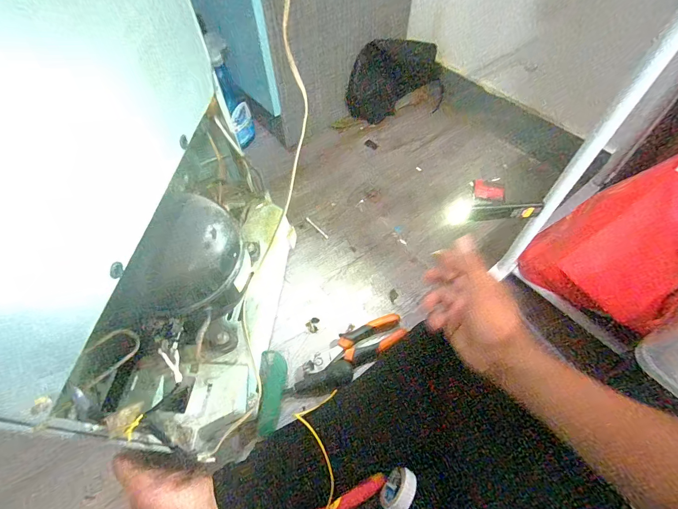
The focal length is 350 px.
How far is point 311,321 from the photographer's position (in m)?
0.63

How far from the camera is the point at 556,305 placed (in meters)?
0.56

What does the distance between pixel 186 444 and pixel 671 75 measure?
0.89 meters

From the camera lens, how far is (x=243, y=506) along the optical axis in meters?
0.45

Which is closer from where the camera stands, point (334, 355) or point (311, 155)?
point (334, 355)

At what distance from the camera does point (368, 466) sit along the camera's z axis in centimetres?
47.6

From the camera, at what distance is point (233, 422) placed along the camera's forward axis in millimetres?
491

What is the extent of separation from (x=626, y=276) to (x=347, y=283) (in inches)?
16.61

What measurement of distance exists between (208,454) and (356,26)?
93.5cm

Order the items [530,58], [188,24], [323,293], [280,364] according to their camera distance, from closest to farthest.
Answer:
[188,24] → [280,364] → [323,293] → [530,58]

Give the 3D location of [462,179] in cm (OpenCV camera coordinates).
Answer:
(29.0, -17.6, 80.8)

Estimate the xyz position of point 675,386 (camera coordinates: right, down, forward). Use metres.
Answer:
(0.379, 0.149, 0.389)

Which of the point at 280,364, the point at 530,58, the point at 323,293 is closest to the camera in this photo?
the point at 280,364

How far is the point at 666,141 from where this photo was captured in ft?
1.88

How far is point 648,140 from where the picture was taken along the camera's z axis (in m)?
0.60

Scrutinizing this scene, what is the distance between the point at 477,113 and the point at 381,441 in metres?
0.77

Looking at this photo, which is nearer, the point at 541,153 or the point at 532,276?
the point at 532,276

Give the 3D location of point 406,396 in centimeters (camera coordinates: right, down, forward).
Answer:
(10.0, 21.1, 51.4)

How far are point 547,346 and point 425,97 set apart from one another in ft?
2.17

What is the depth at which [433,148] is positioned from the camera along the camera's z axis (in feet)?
2.84

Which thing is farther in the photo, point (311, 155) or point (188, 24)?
point (311, 155)

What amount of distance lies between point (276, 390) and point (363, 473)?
176 mm

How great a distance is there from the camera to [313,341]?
1.988 ft
